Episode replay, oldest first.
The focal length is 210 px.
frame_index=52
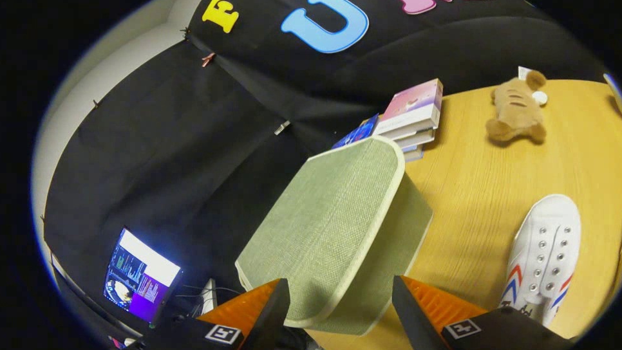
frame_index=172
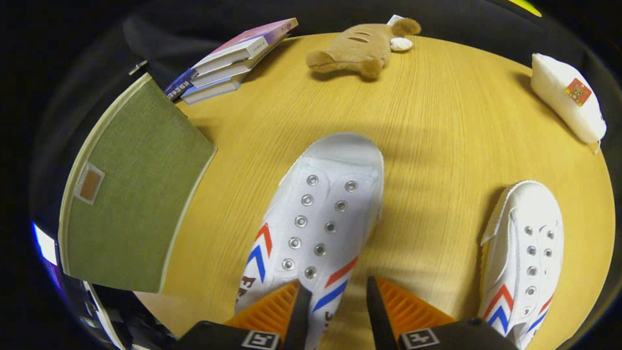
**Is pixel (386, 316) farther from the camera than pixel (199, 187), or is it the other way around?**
Pixel (199, 187) is the more distant one.

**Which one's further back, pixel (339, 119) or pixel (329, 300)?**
I think pixel (339, 119).

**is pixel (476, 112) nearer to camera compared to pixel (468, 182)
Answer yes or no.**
no

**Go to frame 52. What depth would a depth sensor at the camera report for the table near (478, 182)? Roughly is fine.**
Close to 269 mm.

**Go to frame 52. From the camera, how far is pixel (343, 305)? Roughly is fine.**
Its depth is about 181 mm.

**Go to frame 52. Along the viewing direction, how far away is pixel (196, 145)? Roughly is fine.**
Depth: 919 mm.

